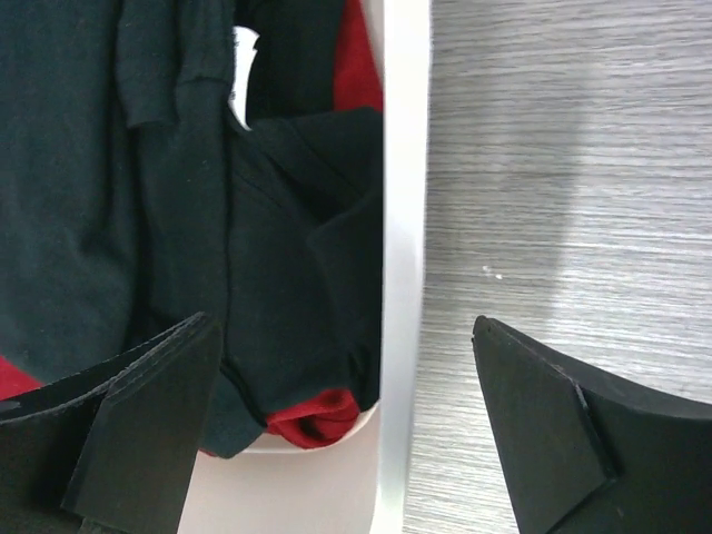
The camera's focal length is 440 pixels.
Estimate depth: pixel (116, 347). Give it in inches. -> That's 6.3 in.
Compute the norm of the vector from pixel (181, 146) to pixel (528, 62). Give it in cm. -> Roughly 12.3 cm in a straight line.
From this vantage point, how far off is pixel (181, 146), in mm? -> About 143 mm from the camera.
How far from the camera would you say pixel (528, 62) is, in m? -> Looks like 0.152 m.
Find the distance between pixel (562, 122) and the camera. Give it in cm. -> The camera is 15.5 cm from pixel (562, 122).
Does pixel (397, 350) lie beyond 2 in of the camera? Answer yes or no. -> yes
